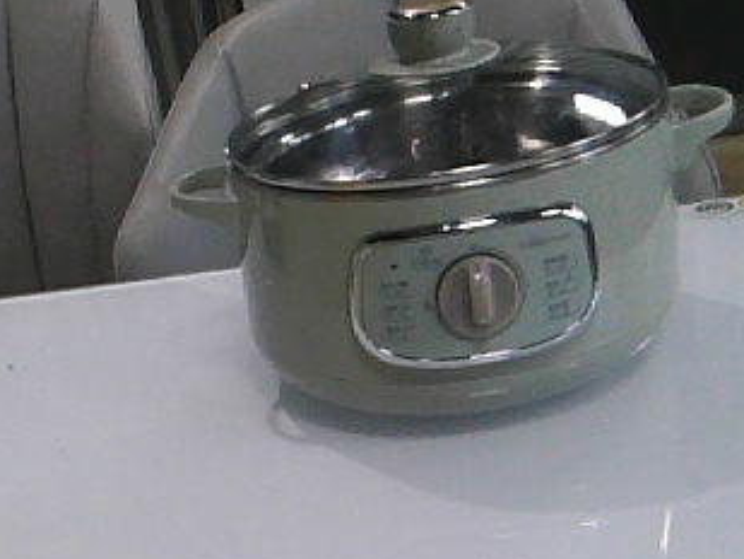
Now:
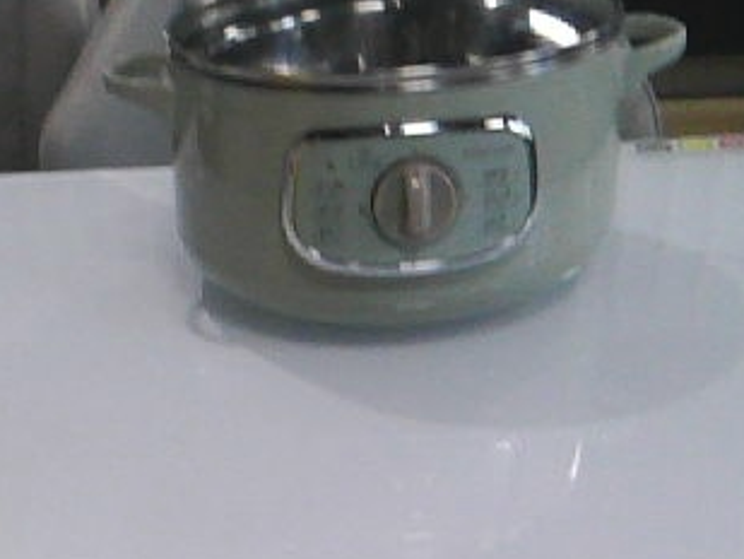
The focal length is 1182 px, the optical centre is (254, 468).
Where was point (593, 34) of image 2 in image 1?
[640, 114]
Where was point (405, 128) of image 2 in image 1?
[463, 224]
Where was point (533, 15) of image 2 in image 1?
[579, 99]
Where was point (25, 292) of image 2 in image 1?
[111, 404]
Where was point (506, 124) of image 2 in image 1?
[562, 211]
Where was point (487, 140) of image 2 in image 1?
[544, 229]
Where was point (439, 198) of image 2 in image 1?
[502, 289]
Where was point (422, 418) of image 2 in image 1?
[506, 503]
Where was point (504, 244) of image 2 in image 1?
[570, 328]
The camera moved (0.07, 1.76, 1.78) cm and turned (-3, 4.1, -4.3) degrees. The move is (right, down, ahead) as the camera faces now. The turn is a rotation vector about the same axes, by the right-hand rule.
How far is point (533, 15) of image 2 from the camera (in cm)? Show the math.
Match in image 1: (579, 99)
Lens distortion: small
Corrected for the turn = (579, 99) rotated by (3, -4.1, 4.3) degrees = (523, 60)
Disparity in y = 60 − 15 = 45 px
Pixels from centre = 60 − 468 = -408 px
Depth = (focal length × move down − pixels from centre × move ahead) / disparity = (1182 × 1.76 − (-408) × 1.78) / 45 = (2080.32 − (-726.24)) / 45 = 2806.56 / 45 = 62.4 cm
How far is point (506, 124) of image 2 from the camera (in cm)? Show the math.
Match in image 1: (562, 211)
Lens distortion: small
Corrected for the turn = (562, 211) rotated by (3, -4.1, 4.3) degrees = (497, 171)
Disparity in y = 171 − 124 = 47 px
Pixels from centre = 171 − 468 = -297 px
Depth = (focal length × move down − pixels from centre × move ahead) / disparity = (1182 × 1.76 − (-297) × 1.78) / 47 = (2080.32 − (-528.66)) / 47 = 2608.98 / 47 = 55.5 cm
